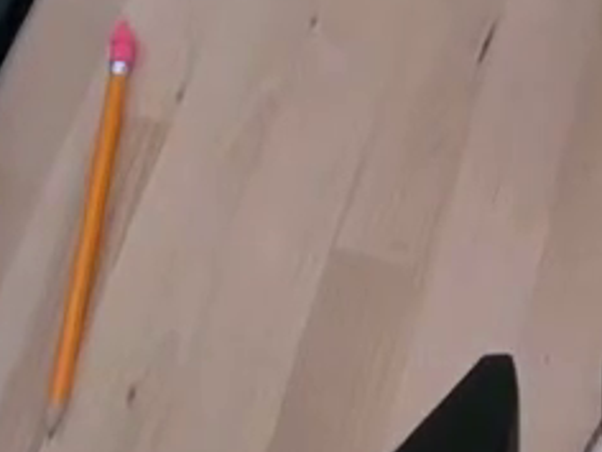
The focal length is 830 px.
Relative to the camera, the spot at pixel (241,195) sits at a depth of 407 mm.
The scene depth at the spot at pixel (95,351) is 394 mm.
Taking depth into account, the spot at pixel (460,203) and the spot at pixel (450,223) are 11 mm apart.
The camera is separated from the spot at pixel (460,203) by 384 mm.
From the lens, the spot at pixel (587,425) is about 336 mm away.
Looking through the camera, the spot at pixel (274,432) is about 364 mm away.
Along the camera's viewing axis, the spot at pixel (450,223) is 382 mm out.
